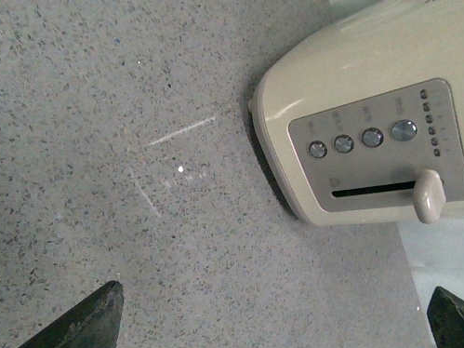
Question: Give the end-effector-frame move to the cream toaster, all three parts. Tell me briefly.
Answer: The fingertips need to go 8.6 cm to the right, 1.3 cm up and 15.2 cm forward.

